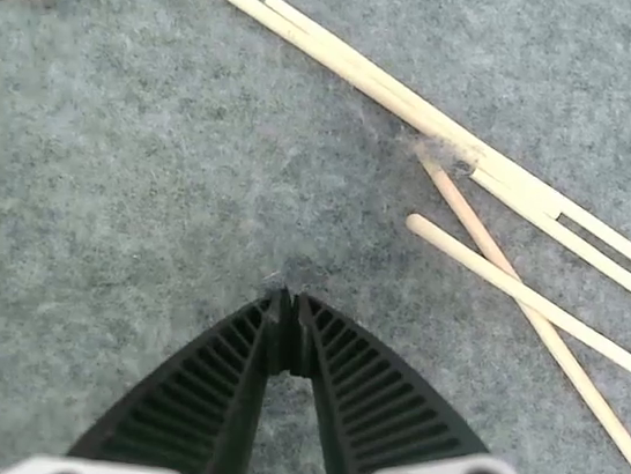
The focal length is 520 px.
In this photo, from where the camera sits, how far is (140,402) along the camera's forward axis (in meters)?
0.090

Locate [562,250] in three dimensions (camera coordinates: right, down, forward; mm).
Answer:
(95, 5, 199)

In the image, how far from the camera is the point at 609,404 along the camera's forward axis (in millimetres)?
190

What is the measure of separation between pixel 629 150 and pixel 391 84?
0.114 m

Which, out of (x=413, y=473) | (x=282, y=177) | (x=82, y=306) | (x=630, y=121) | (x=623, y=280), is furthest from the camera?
(x=630, y=121)

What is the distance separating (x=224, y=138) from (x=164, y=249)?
0.136 feet

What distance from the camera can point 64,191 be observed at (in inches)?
6.04

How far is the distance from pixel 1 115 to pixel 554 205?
0.189m

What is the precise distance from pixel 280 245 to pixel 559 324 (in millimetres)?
106

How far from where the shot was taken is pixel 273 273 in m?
0.165

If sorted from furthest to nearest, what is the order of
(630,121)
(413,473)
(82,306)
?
(630,121), (82,306), (413,473)

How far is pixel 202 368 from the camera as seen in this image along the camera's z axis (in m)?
0.101

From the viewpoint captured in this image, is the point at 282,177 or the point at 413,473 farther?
the point at 282,177

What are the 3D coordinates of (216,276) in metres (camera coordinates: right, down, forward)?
(-0.030, 0.012, 0.159)

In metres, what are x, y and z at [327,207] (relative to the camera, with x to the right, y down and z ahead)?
(0.004, -0.010, 0.175)

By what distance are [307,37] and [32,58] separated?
88mm

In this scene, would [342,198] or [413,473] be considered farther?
[342,198]

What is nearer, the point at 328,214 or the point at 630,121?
the point at 328,214

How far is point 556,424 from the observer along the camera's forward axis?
7.18 inches

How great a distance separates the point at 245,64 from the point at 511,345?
0.443 feet

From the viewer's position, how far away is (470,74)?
0.675 ft

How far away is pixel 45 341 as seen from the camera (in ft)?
0.468

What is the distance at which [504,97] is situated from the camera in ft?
0.681
